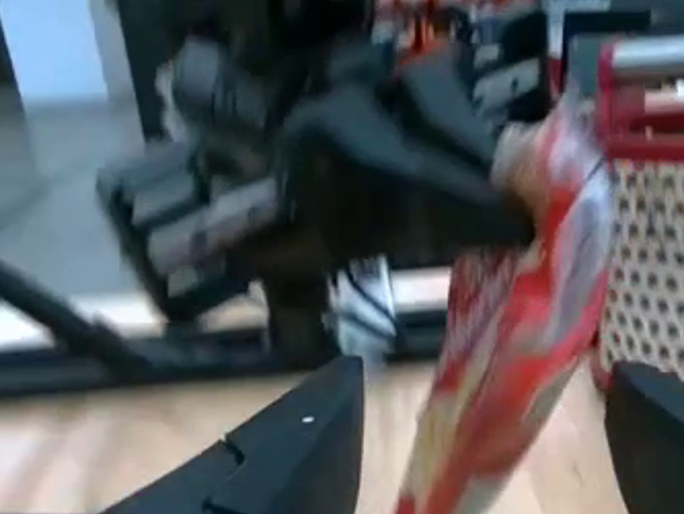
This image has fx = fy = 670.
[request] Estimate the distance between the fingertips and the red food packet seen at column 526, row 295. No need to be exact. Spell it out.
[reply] Four centimetres
